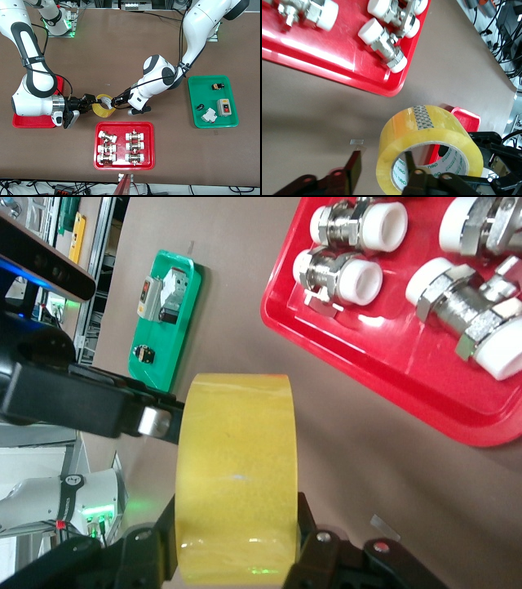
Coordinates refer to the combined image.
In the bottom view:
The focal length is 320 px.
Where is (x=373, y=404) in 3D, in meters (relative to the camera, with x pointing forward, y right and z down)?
(0.325, 0.113, 0.011)

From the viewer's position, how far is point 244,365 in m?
0.50

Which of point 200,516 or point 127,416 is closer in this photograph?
point 200,516

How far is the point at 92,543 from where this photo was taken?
109 millimetres

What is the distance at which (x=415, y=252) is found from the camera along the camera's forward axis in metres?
0.30

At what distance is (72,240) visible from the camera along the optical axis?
82.11 inches

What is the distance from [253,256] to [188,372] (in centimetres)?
26.9

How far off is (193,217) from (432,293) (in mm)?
649

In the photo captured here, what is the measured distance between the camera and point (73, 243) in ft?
6.80

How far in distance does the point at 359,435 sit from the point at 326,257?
0.19 m

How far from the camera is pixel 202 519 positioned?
0.12m

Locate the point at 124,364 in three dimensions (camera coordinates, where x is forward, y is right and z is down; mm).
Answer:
(996, -439, -94)

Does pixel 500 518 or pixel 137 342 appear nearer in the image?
pixel 500 518

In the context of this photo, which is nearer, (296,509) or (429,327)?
(296,509)

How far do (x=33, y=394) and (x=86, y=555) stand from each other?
0.15 meters

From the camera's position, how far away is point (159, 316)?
2.180 ft

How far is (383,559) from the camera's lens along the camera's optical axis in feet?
0.33
